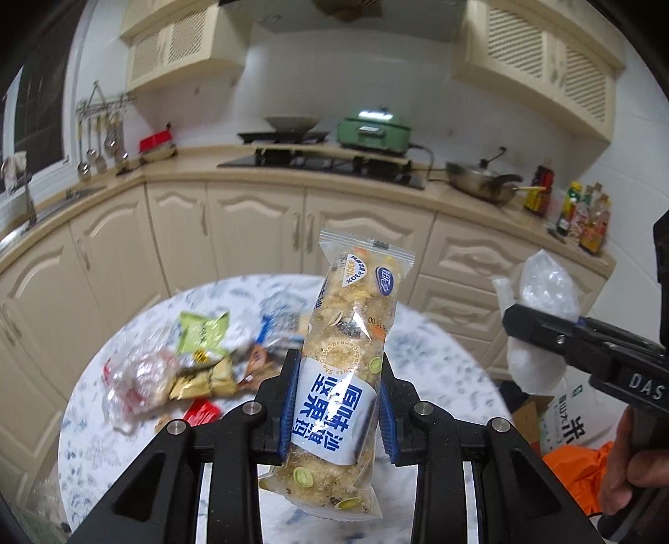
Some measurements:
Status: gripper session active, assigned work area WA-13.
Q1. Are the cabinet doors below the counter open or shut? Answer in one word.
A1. Shut

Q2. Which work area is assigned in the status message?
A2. The assigned work area is WA-13.

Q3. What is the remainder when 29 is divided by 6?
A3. The remainder is 5.

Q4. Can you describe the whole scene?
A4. A gripper holds a clear-wrapped snack with a blue and white label in a kitchen with cream cabinets. Behind it, a round table with a blue and white patterned cover holds a pile of colourful packets. Cookware and bottles sit on the counter, and a person's hand is visible at the right edge.

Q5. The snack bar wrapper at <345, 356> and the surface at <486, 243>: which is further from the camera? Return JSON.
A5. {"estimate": "surface at <486, 243>"}

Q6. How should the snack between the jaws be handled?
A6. Grip it gently to avoid crushing it.

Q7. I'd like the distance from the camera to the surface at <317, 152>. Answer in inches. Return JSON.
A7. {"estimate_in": 35.3}

